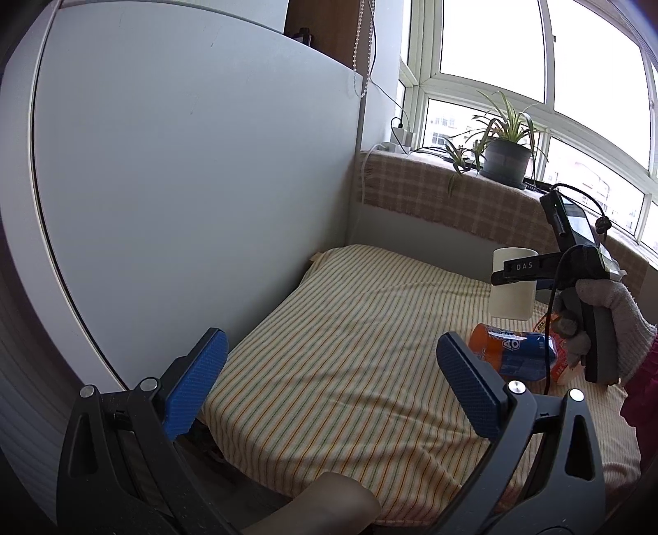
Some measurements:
camera range to the white panel near 185,205 (cm) = 23.3
larger camera distance pixel 156,205 or the cup near 512,294 = cup near 512,294
pixel 442,106 depth value (cm) = 102.2
pixel 419,90 distance from viewpoint (cm) = 98.9
pixel 519,168 camera range (cm) = 48.4
additional distance pixel 484,240 beyond pixel 196,294 (cm) = 23.1
